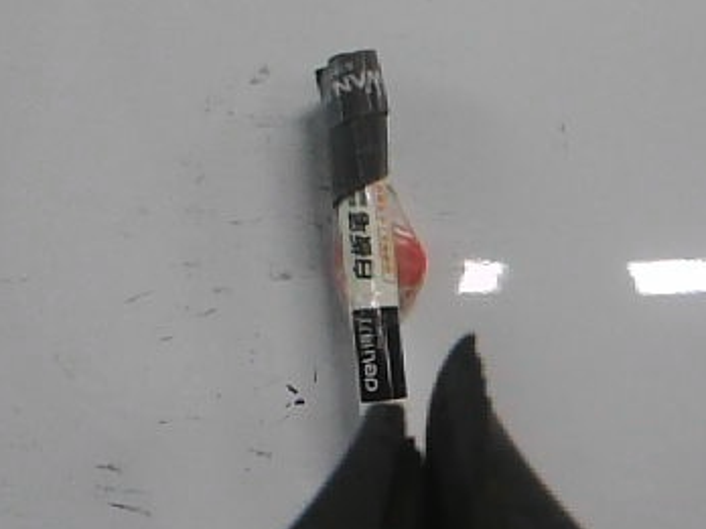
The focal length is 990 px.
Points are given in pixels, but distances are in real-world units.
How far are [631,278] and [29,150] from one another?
199 mm

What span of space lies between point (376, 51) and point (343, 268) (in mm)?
77

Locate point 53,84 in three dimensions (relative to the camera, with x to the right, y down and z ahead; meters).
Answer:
(-0.096, -0.058, 0.329)

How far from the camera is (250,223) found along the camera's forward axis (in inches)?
12.79

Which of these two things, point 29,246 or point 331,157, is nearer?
point 331,157

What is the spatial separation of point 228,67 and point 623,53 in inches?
5.18

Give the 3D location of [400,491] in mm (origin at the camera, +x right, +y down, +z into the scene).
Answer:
(5, 24, 104)

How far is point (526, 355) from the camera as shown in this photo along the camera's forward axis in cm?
32.1

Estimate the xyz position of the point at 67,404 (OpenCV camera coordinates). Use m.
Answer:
(-0.089, 0.044, 0.322)

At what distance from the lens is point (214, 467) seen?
32.0 cm

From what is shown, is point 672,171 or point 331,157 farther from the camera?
point 672,171

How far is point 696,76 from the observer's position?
327 millimetres

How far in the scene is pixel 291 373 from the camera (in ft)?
1.06

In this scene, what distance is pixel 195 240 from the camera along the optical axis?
32.5cm

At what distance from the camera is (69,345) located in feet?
1.06

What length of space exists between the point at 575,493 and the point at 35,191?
198 mm

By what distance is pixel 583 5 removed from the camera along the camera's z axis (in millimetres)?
329

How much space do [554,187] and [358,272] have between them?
0.08 m

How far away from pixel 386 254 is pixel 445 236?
33mm

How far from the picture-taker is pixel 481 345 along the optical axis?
32.2cm
